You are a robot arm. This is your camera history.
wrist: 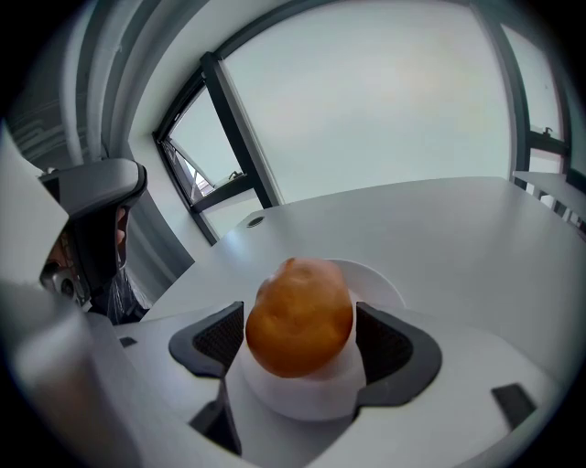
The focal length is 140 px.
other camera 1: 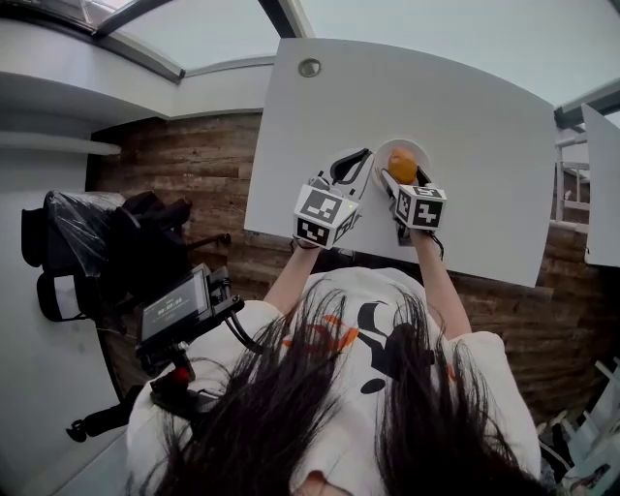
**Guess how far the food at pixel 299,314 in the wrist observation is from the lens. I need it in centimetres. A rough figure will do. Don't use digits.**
six centimetres

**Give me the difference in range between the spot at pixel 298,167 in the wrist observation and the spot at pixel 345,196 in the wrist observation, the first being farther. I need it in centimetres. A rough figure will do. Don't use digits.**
thirty-eight centimetres

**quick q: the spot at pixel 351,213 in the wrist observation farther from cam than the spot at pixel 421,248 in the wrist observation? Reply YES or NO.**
YES

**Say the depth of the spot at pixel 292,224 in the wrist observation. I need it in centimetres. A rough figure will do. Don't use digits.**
thirty centimetres

